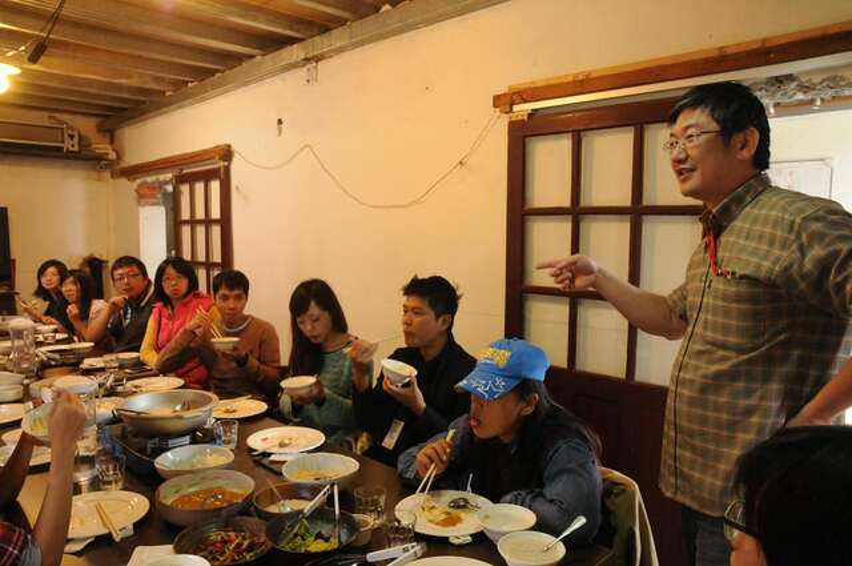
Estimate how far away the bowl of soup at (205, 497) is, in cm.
153.3
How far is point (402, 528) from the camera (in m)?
1.302
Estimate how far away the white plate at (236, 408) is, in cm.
237.5
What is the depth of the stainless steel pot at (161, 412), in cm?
187.5
